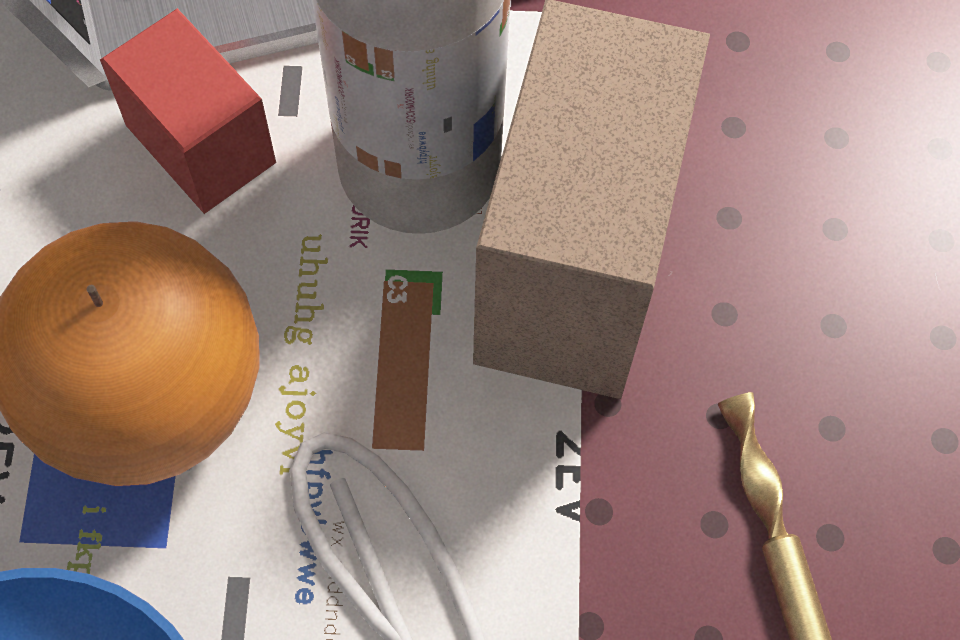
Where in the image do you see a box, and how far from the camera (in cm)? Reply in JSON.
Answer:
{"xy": [584, 197], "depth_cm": 42.8}

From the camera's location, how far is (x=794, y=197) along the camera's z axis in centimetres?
53.3

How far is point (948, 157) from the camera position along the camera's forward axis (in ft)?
1.775

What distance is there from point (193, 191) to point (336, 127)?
0.062 meters

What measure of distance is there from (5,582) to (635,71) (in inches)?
9.74

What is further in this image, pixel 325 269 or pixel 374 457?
pixel 325 269

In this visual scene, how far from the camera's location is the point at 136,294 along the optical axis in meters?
0.431

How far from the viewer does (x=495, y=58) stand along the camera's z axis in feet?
1.471

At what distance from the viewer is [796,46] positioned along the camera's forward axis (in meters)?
0.560

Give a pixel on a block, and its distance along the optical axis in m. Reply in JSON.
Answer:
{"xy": [190, 110], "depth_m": 0.491}

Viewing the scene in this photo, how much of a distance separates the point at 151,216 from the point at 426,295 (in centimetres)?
10.4

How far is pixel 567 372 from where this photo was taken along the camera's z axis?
0.490m

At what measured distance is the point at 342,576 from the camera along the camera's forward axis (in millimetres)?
469

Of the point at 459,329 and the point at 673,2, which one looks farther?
the point at 673,2

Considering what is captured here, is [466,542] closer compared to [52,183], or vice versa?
[466,542]

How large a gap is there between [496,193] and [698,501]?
0.132 meters

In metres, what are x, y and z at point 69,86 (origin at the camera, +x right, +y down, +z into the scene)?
(-0.153, -0.087, 0.548)

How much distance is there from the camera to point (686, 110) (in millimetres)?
440

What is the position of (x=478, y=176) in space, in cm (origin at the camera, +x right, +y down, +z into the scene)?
(-0.1, -4.9, 50.5)
